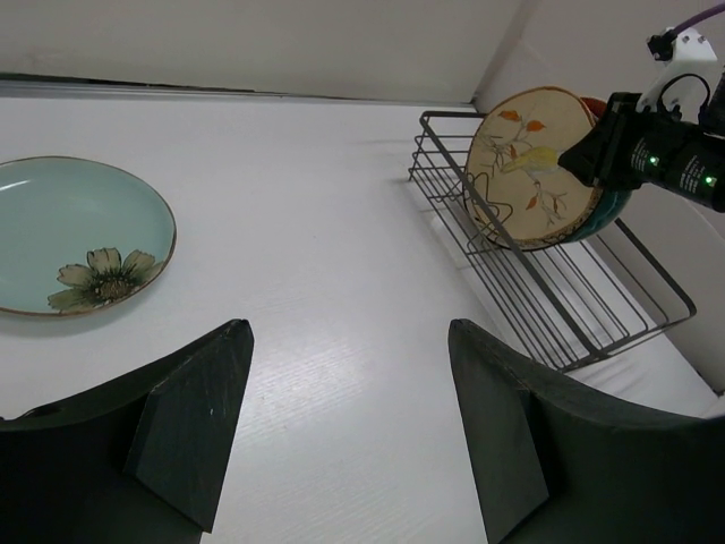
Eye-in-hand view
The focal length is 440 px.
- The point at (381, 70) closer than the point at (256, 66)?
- No
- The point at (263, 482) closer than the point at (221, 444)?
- No
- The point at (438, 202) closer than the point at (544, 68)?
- Yes
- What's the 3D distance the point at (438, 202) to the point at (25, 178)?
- 52.8 centimetres
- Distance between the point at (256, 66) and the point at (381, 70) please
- 23.8 centimetres
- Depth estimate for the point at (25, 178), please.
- 44.0 centimetres
